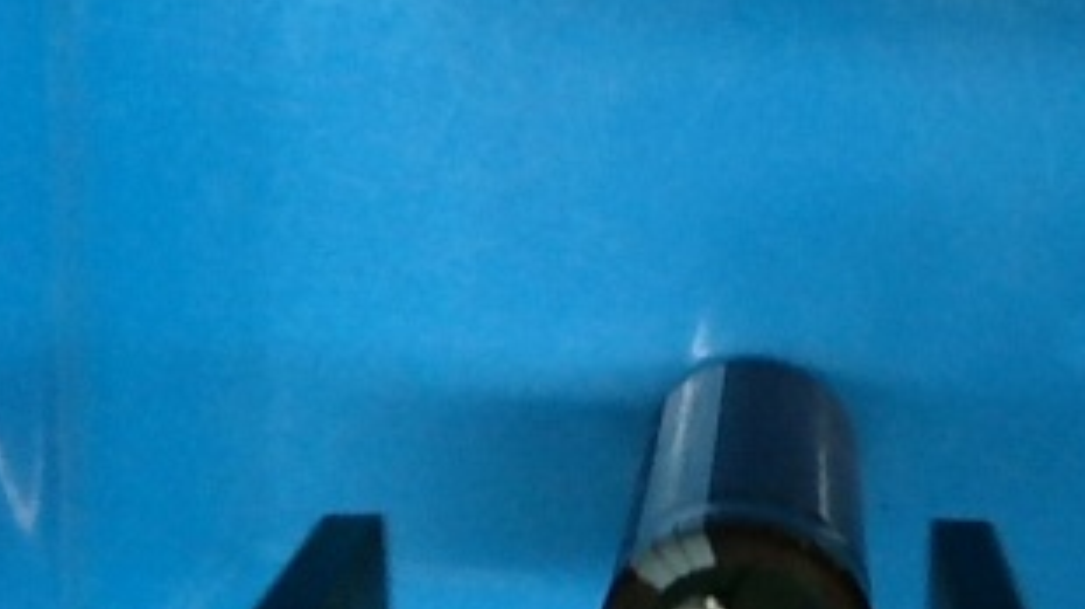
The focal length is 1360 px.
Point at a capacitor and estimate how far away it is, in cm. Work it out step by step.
Position in the image: (736, 561)
Endpoints: (621, 561), (866, 561)
Apparent size = 866 − 621 = 245 px
Actual size ≈ 2.7 cm
Distance from the camera = focal length × actual size ÷ apparent size = 1360 × 2.7 ÷ 245 = 15.0 cm
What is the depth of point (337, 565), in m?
0.144
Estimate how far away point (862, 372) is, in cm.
18.7
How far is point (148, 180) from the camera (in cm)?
18.5
